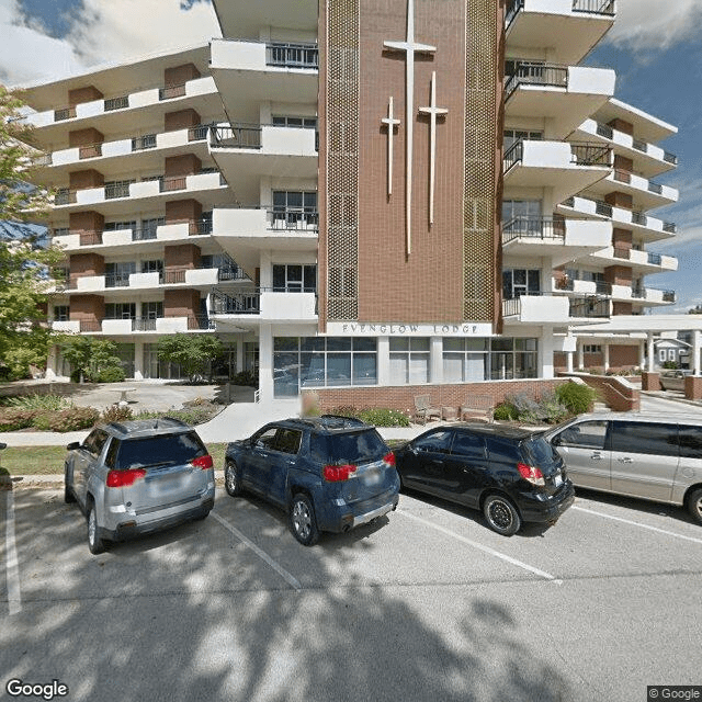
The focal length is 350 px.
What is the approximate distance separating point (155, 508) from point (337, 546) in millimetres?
2668

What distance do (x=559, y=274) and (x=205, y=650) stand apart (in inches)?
1254

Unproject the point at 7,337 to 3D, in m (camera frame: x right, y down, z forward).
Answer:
(-14.88, -0.59, 15.02)

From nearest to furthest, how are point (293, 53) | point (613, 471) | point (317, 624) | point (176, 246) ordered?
point (317, 624) → point (613, 471) → point (293, 53) → point (176, 246)

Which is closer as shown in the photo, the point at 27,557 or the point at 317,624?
the point at 317,624

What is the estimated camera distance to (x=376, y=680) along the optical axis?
303 cm

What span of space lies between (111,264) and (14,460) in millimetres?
26547

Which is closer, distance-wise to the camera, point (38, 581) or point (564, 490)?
point (38, 581)

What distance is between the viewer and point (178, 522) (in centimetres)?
510

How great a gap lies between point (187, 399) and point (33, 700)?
18021 millimetres

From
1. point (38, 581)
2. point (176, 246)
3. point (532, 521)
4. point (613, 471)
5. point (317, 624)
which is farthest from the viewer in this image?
point (176, 246)

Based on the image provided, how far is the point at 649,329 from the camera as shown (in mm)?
25625

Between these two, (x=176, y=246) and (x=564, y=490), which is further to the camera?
(x=176, y=246)

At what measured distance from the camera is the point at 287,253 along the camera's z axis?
1739 cm

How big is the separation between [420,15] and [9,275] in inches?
879

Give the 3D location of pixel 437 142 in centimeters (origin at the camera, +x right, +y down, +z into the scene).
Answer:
(431, -1045, 1736)

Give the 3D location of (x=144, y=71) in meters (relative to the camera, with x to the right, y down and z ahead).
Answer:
(-16.06, -21.69, 26.97)

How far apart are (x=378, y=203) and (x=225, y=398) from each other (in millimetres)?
12873

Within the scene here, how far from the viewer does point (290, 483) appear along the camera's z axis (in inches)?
216

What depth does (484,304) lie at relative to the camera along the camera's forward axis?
1808 centimetres

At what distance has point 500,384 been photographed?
1628 centimetres

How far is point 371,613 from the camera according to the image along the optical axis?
12.6ft

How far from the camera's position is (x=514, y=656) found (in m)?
3.28
